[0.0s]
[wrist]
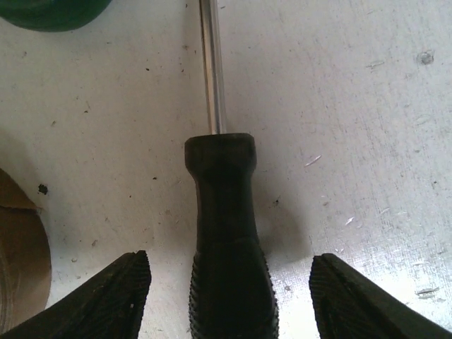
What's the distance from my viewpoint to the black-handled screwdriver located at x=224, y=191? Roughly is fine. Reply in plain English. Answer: Depth: 3 inches.
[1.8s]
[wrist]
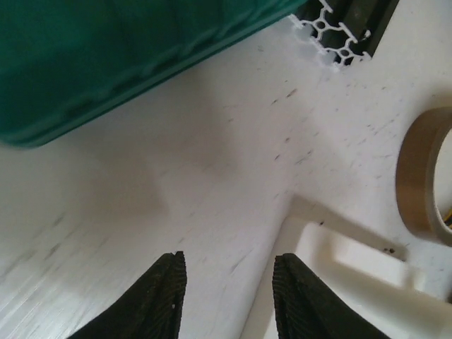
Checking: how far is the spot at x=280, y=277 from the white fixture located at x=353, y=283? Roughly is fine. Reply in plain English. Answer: My estimate is 3 inches.
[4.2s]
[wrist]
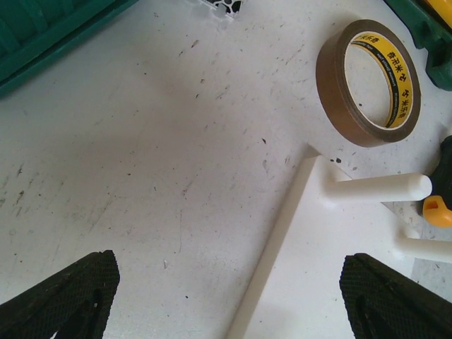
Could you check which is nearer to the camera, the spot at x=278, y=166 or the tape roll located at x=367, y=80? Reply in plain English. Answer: The spot at x=278, y=166, it seems.
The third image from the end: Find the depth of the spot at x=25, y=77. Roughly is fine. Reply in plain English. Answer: 4 inches.
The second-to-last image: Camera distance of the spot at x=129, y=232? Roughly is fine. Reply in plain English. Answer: Looks like 4 inches.
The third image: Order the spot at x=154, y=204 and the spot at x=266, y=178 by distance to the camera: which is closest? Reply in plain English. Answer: I'd say the spot at x=154, y=204.
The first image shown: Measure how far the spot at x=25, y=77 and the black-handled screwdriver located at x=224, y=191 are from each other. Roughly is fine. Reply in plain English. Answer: 3 inches
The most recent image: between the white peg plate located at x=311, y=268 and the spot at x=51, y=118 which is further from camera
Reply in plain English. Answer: The white peg plate located at x=311, y=268 is deeper.
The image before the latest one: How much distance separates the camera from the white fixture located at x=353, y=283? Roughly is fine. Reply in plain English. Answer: 6 inches or so.
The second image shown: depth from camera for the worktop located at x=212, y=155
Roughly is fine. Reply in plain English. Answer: I'd estimate 5 inches.
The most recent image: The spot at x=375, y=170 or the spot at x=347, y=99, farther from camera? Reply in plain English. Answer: The spot at x=375, y=170 is deeper.
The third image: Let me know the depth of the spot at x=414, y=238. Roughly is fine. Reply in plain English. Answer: It's roughly 8 inches from the lens.
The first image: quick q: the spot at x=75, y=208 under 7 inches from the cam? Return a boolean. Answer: true
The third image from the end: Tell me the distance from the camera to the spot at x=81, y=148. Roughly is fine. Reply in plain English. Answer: It's about 4 inches away.
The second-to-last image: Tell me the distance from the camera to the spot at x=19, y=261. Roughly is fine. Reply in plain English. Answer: 4 inches.
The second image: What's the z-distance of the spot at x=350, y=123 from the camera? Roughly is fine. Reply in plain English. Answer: 6 inches.
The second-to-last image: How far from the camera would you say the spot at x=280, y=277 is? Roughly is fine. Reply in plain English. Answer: Somewhere near 3 inches.
